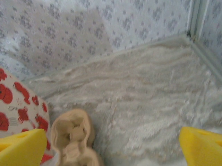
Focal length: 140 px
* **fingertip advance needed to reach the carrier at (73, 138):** 20.4 centimeters.
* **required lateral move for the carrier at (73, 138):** Left.
